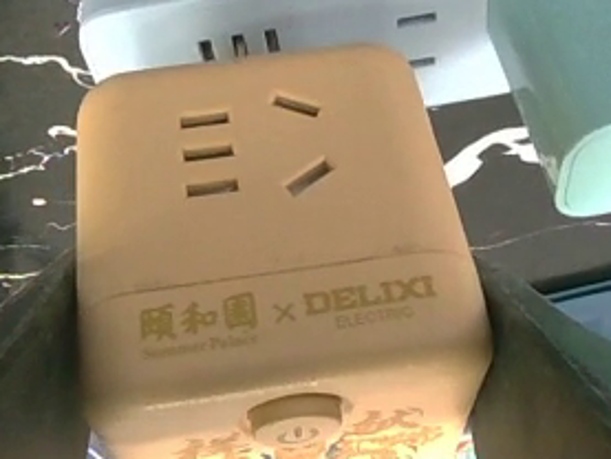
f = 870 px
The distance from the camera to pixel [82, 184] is 12.8 centimetres.
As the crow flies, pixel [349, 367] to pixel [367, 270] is 1.3 centimetres.
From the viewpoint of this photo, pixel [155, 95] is 13.3 centimetres away.
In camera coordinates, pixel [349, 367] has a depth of 11.3 centimetres.
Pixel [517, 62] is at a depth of 15.4 centimetres.
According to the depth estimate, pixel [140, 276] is 11.8 centimetres from the camera.
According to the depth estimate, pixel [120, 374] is 11.2 centimetres from the camera.
